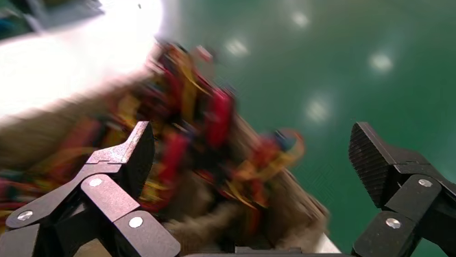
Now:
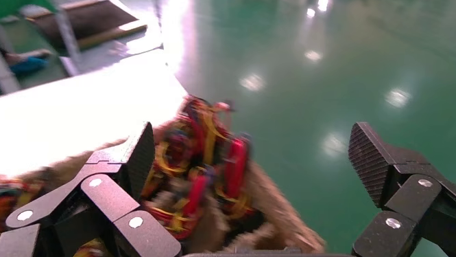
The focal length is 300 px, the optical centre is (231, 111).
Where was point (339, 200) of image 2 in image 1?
[324, 163]
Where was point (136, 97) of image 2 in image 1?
[108, 56]
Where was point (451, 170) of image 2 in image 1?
[433, 132]
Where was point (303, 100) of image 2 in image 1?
[289, 63]
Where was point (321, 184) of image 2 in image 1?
[307, 148]
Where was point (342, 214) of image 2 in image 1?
[327, 177]
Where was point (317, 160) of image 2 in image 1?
[302, 124]
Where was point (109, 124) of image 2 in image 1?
[78, 85]
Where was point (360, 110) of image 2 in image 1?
[346, 74]
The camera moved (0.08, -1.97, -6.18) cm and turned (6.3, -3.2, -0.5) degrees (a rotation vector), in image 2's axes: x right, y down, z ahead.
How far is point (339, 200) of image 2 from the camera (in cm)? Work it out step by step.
Same point in image 1: (324, 163)
Lens distortion: small
Without the rotation = (324, 163) rotated by (-6.3, 3.2, 0.5) degrees = (345, 200)
Disparity in x = 345 - 339 = 6 px, too small to triangulate
Depth by eye: about 133.1 cm
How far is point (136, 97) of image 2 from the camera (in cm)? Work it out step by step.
Same point in image 1: (108, 56)
Lens distortion: small
Without the rotation = (108, 56) rotated by (-6.3, 3.2, 0.5) degrees = (129, 89)
Disparity in y = 89 - 97 = -8 px, too small to triangulate
Depth by eye: about 89.2 cm
